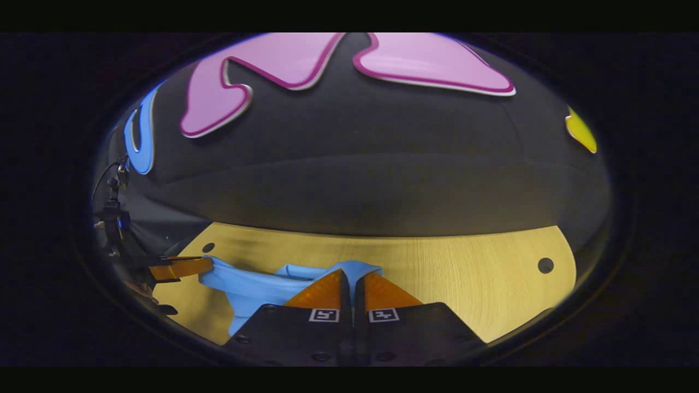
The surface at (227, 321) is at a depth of 20.7 centimeters.
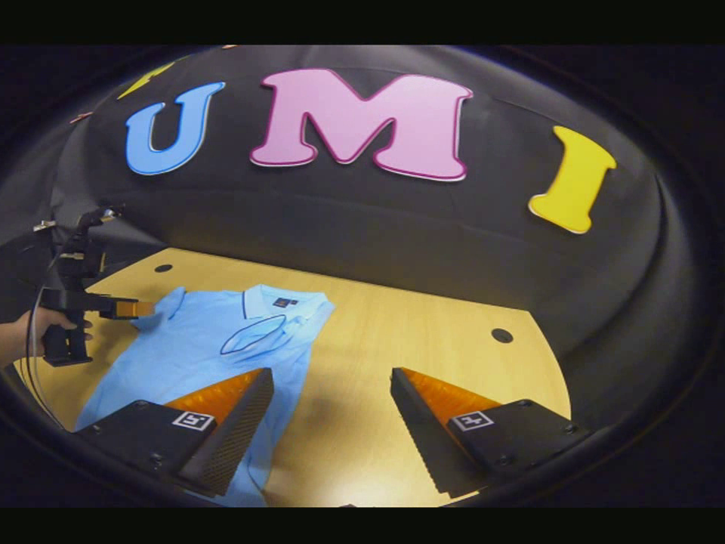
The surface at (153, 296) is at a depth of 38.8 centimeters.
